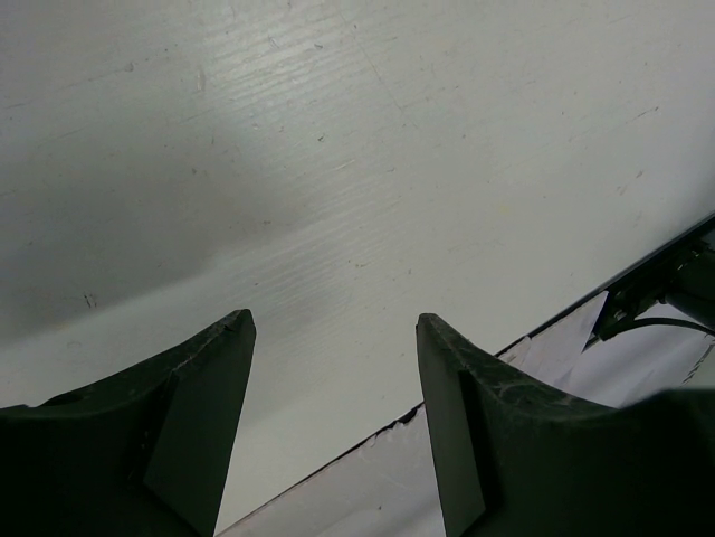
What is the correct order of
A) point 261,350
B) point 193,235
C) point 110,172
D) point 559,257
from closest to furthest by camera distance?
point 110,172
point 193,235
point 261,350
point 559,257

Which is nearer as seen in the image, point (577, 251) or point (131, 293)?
point (131, 293)

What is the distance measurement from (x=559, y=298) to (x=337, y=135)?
0.831ft

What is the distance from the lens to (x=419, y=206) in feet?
0.68

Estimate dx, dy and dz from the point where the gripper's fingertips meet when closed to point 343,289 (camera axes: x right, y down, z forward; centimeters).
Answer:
(0.3, -0.9, 6.2)

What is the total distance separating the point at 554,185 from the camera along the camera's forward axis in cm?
25.2

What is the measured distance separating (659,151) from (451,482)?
0.981 ft

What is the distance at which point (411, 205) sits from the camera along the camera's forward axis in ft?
0.67

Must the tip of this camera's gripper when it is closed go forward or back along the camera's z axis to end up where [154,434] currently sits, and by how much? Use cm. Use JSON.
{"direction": "back", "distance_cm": 7.2}

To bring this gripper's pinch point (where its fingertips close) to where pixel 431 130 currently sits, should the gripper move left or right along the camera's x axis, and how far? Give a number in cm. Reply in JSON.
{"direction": "right", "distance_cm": 4.0}

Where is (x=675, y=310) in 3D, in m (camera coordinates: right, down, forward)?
(0.391, 0.045, 0.519)

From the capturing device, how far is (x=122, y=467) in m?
0.07

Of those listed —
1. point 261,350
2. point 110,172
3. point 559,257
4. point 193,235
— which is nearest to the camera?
point 110,172

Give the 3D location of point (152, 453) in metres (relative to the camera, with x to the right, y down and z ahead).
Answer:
(-0.034, 0.032, 0.076)

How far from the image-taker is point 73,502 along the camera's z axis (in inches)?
2.35

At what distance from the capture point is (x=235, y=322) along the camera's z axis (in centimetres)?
13.0

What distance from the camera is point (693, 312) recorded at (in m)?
0.40

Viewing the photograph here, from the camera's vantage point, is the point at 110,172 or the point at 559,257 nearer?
the point at 110,172

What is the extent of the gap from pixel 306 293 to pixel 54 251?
9.9cm

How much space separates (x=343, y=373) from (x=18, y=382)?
0.494 ft

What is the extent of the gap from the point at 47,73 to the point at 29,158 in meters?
0.02

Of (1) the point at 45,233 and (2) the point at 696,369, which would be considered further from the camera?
(2) the point at 696,369

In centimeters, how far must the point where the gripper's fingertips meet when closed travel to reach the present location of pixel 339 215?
5.4

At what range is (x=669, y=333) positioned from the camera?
59.2 cm

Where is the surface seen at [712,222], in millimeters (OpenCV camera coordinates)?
(347, -48, 415)

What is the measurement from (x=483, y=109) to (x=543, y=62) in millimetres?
36

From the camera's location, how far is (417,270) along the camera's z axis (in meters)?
0.23
